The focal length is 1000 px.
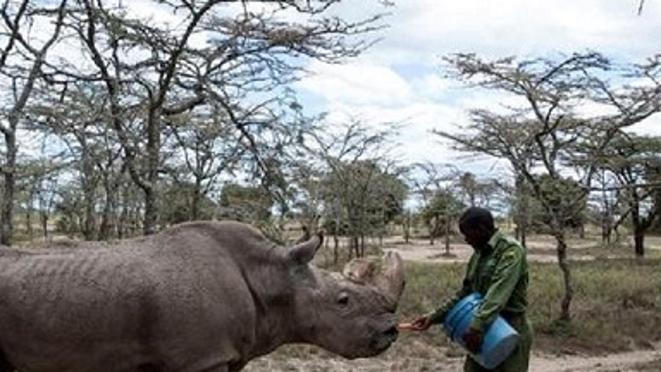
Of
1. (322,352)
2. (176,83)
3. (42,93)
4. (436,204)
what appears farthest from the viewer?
(436,204)

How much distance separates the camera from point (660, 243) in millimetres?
49853

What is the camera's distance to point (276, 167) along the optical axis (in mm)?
14121

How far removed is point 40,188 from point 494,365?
30544mm

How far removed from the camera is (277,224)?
59.6 ft

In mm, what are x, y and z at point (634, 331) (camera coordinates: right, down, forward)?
(4650, 2233, 15547)

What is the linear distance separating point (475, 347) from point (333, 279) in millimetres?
1180

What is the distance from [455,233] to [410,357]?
43504 millimetres

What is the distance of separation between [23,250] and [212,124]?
16.9 metres

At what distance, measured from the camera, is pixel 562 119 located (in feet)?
63.4

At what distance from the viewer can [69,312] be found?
6341 millimetres

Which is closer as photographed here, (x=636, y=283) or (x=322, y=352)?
(x=322, y=352)

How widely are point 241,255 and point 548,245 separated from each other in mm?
46973

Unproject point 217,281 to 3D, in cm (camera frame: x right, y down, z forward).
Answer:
(-76, 65, 671)

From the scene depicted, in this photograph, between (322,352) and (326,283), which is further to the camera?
(322,352)

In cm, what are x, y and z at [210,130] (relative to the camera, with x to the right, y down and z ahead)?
(-287, -134, 2388)

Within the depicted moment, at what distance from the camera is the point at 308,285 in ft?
23.0

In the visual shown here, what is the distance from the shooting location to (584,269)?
27.2 m

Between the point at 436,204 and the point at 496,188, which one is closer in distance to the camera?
the point at 496,188

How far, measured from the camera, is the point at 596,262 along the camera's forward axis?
3166 centimetres

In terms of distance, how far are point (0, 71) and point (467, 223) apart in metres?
11.2

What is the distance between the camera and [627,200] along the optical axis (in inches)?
461

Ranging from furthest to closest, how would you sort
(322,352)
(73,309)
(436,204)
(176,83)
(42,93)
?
(436,204)
(42,93)
(176,83)
(322,352)
(73,309)
